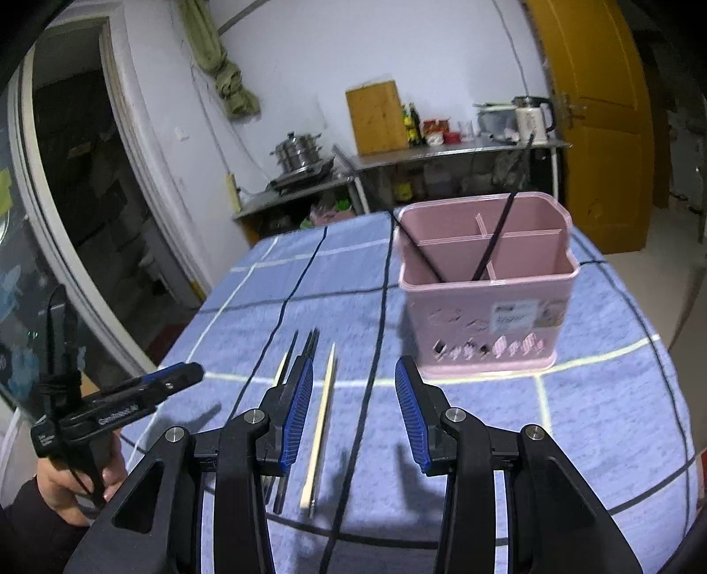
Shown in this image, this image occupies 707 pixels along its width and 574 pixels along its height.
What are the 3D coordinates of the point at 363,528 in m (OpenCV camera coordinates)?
(0.010, 0.178, 0.153)

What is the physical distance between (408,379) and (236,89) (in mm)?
1923

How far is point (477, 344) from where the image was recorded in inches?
8.52

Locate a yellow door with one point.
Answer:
(592, 111)

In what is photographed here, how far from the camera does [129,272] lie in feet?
8.41

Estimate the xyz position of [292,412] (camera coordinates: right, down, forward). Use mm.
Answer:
(-20, 38, 83)

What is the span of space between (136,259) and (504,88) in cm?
393.5

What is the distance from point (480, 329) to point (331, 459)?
0.566 feet

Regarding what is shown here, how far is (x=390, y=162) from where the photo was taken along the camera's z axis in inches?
43.89

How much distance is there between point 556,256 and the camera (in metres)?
0.19

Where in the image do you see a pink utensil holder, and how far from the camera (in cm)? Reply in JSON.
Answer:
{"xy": [486, 287], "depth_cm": 17.6}

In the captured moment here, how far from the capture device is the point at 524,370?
215mm

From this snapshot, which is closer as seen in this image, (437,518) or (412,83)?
(437,518)

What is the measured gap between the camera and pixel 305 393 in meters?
0.10

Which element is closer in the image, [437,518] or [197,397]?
[437,518]

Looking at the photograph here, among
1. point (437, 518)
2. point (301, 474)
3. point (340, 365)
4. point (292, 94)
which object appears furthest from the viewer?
point (292, 94)

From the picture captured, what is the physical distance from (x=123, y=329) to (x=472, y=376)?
123.4 centimetres

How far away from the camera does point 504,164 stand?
121.9cm

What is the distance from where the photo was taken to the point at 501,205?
0.720ft
